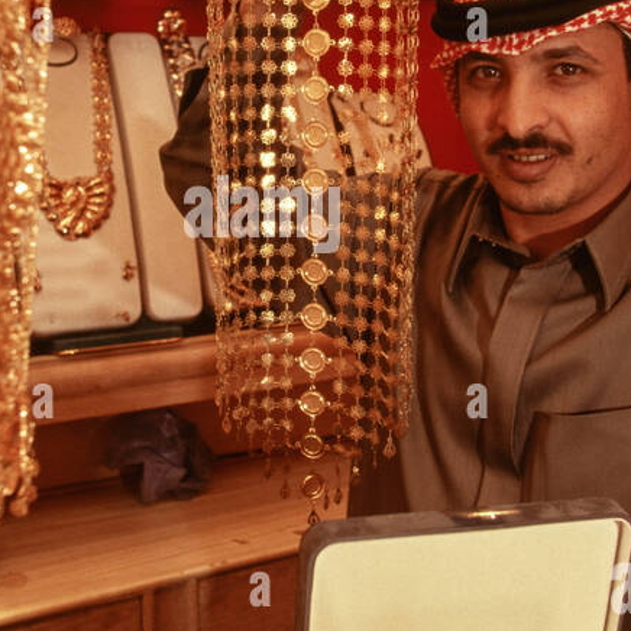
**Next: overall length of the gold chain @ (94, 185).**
About 20.6 centimeters.

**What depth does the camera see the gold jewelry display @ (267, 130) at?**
98.7 centimeters from the camera.

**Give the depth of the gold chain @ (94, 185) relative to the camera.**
125.0 centimeters from the camera.

